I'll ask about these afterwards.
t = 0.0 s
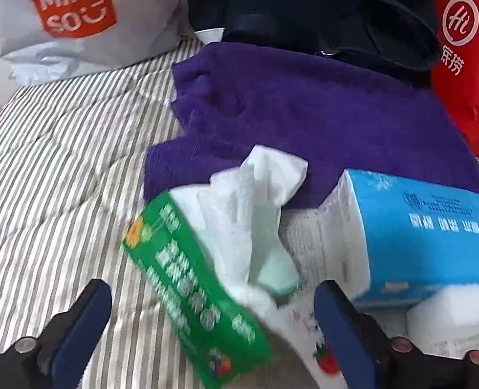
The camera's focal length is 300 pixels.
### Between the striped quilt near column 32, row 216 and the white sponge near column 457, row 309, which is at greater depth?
The striped quilt

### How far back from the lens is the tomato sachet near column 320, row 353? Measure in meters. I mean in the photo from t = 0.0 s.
~0.144 m

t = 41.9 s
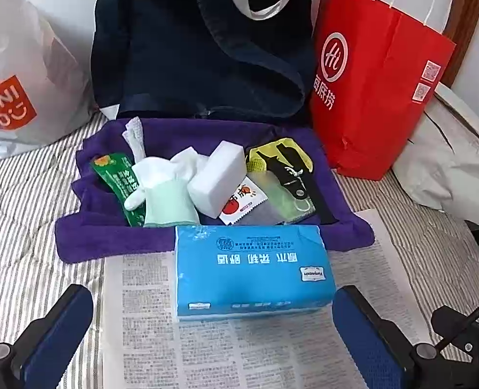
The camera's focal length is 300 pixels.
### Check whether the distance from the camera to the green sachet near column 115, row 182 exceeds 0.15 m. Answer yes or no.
Yes

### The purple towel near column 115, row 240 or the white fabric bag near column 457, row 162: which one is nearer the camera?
The purple towel

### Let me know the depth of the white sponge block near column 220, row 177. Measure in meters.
~0.338 m

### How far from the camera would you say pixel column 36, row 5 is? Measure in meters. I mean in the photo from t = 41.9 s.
~0.364 m

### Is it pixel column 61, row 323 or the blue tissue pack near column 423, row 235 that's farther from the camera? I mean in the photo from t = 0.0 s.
The blue tissue pack near column 423, row 235

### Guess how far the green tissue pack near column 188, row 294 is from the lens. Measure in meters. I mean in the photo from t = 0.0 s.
~0.167 m

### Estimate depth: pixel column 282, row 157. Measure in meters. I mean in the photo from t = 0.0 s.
~0.179 m

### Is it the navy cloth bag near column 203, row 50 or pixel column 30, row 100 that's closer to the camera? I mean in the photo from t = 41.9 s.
Pixel column 30, row 100

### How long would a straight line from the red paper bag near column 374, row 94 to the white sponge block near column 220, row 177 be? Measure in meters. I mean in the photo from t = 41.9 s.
~0.243 m

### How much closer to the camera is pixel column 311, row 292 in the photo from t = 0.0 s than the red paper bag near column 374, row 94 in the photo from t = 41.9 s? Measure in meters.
0.169 m

